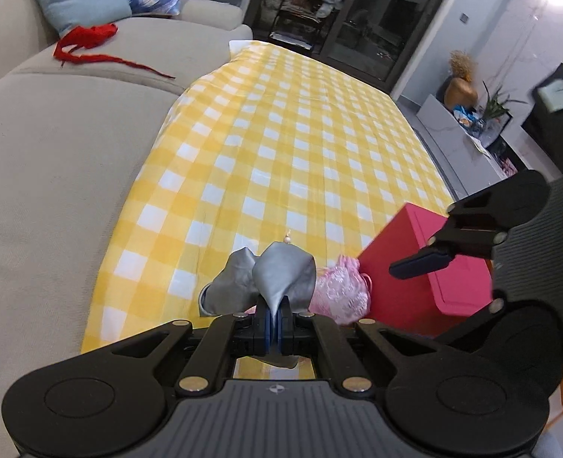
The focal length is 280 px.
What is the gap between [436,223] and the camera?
24.4cm

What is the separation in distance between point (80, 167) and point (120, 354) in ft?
1.077

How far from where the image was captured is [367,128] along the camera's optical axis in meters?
0.613

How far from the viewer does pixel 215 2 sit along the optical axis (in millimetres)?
980

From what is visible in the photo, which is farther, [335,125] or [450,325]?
[335,125]

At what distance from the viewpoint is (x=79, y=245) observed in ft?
0.764

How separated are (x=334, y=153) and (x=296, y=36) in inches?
93.96

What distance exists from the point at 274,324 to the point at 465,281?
193 mm

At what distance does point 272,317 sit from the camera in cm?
11.6

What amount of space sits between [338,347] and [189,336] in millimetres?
50

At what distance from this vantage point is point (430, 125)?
217.3cm

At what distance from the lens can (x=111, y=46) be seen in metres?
0.512

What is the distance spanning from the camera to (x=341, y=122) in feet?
1.893

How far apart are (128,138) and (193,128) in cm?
10.0

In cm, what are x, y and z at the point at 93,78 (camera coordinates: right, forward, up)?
(-38.8, 41.7, 31.7)

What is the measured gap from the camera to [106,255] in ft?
0.748

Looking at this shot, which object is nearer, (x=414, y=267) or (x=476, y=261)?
(x=414, y=267)

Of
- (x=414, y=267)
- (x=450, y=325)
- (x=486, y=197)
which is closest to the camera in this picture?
(x=486, y=197)

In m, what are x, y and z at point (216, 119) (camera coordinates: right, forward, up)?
(-0.106, 0.425, 0.180)

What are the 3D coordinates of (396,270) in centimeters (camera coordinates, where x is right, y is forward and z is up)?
(8.2, 18.5, -2.9)

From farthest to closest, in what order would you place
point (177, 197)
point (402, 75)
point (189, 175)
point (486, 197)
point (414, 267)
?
1. point (402, 75)
2. point (189, 175)
3. point (177, 197)
4. point (414, 267)
5. point (486, 197)

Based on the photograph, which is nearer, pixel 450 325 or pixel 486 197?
pixel 486 197

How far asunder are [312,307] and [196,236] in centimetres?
13.8
